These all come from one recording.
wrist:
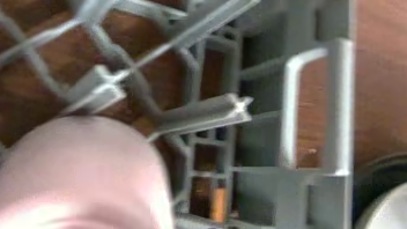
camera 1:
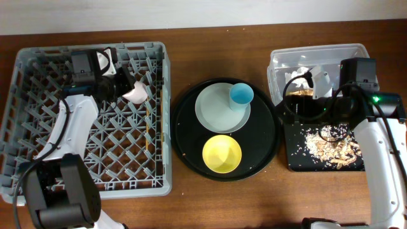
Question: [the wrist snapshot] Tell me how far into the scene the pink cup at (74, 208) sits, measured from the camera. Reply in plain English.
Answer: Looking through the camera, the pink cup at (74, 208) is about 102 millimetres away.

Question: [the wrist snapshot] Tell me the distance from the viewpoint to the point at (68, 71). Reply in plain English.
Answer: From the lens, the point at (68, 71) is about 214 millimetres away.

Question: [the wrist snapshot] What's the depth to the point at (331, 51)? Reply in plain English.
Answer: The depth of the point at (331, 51) is 183 millimetres.

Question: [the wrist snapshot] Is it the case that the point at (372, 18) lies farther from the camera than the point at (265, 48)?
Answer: yes

